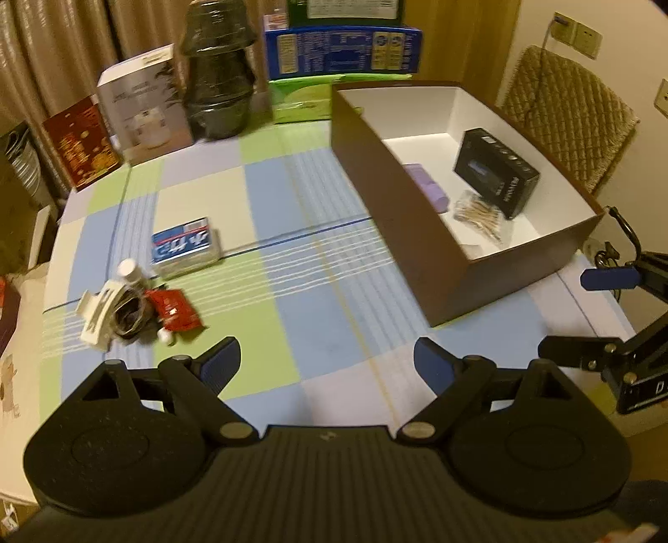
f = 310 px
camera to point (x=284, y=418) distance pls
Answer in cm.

Roughly 25.9 centimetres.

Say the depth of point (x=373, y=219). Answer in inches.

Roughly 15.8 inches from the viewpoint.

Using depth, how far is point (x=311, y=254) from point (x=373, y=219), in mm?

About 95 millimetres.

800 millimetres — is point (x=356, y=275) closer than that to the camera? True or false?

true

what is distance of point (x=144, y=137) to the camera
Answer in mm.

It's 450 millimetres away.

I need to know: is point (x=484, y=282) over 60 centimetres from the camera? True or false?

false

